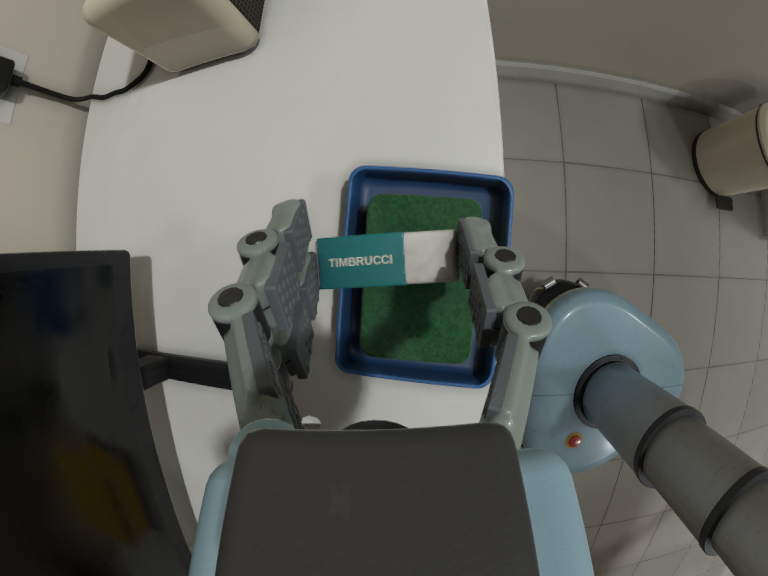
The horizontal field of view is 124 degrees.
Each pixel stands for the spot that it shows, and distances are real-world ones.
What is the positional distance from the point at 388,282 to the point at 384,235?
0.020 meters

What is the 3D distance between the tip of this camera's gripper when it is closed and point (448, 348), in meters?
0.081

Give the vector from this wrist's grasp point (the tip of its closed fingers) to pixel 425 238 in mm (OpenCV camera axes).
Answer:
(17, -5, 1)

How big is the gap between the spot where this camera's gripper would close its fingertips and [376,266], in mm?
9

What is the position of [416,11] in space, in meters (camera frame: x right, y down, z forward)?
(0.025, -0.211, 0.213)

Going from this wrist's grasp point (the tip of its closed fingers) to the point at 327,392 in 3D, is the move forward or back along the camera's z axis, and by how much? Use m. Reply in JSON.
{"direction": "forward", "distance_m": 0.104}

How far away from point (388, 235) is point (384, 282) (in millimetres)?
20

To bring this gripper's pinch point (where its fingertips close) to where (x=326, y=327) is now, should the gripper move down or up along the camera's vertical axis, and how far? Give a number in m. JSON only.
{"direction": "down", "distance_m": 0.044}

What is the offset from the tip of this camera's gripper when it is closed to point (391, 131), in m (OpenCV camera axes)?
(0.005, -0.090, 0.080)

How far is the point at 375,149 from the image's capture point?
22.8 cm

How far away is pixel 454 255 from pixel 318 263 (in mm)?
59

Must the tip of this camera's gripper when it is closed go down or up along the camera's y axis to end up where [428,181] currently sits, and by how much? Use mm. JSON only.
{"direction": "up", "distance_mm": 52}

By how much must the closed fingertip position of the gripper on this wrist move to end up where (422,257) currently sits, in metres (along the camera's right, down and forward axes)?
(0.016, 0.003, 0.002)

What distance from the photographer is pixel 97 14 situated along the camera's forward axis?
12.9 cm

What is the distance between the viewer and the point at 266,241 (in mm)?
112

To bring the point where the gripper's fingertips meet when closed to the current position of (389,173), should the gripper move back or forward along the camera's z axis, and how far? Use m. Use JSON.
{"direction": "forward", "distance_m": 0.066}

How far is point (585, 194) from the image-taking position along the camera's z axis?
3.058 feet

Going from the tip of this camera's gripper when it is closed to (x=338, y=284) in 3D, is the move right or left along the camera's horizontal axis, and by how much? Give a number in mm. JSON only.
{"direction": "left", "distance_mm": 20}

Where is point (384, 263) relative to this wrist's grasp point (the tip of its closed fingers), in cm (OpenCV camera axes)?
(0.0, 0.6, 0.5)

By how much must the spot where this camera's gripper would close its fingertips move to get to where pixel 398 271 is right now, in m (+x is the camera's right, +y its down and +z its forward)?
(0.006, 0.009, 0.004)
